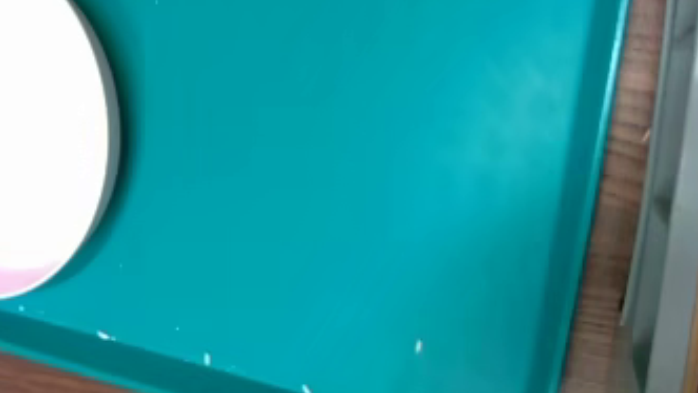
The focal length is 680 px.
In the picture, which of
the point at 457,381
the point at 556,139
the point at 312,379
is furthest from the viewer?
the point at 312,379

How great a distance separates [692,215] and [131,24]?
279 millimetres

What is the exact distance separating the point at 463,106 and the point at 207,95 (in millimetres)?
126

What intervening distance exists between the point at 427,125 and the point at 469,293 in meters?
0.076

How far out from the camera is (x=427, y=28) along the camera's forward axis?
11.55 inches

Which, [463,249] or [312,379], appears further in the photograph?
[312,379]

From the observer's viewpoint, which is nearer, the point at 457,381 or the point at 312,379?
the point at 457,381

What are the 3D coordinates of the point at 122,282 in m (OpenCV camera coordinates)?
(-0.118, 0.045, 0.368)

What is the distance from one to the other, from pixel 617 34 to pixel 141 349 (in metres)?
0.279

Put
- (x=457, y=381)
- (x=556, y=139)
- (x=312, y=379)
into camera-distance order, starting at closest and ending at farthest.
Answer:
(x=556, y=139) → (x=457, y=381) → (x=312, y=379)

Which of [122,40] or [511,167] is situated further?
[122,40]

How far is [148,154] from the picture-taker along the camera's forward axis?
0.353 metres

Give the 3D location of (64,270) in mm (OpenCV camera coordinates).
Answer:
(-153, 40, 382)

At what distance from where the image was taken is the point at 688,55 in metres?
0.178

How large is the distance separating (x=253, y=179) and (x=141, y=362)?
11.6 cm

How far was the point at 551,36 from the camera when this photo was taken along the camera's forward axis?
27.5 centimetres

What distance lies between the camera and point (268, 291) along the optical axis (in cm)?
33.6

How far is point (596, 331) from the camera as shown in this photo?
0.281m

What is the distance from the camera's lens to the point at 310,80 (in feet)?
1.038

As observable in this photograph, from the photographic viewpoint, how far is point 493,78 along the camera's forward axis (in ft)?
0.936

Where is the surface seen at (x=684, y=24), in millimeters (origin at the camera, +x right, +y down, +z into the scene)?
(99, -51, 194)

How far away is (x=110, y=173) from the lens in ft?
1.124

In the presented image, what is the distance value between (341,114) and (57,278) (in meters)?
0.189
